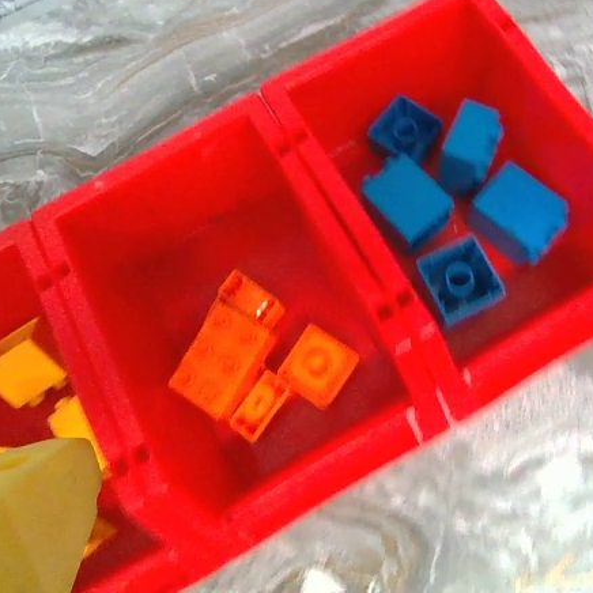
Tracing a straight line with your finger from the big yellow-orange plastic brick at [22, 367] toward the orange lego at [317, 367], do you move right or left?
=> right
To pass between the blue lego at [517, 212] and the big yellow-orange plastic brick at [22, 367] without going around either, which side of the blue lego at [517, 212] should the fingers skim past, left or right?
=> left
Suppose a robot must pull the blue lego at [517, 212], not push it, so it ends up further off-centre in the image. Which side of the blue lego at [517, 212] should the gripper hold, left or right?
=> right
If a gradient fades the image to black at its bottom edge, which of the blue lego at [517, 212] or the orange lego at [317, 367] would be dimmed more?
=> the orange lego
